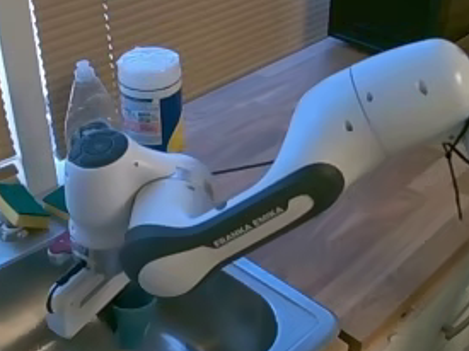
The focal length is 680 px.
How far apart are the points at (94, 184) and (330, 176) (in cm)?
26.3
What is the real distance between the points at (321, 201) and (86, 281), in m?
0.331
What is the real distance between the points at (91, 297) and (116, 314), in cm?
11.0
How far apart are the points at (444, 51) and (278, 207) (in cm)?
22.5
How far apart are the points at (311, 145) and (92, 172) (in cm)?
24.6
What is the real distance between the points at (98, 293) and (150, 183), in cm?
19.2
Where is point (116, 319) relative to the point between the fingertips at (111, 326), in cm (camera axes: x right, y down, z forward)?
1.0, -1.5, -1.9
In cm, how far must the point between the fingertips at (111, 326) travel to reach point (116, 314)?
3.7
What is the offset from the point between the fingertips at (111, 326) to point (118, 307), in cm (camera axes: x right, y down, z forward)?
1.4, -3.5, -3.0
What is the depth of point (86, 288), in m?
0.858
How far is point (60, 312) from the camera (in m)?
0.845
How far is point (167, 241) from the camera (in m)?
0.719
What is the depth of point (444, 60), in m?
0.670
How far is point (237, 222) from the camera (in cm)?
70.5
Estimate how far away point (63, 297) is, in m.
0.839
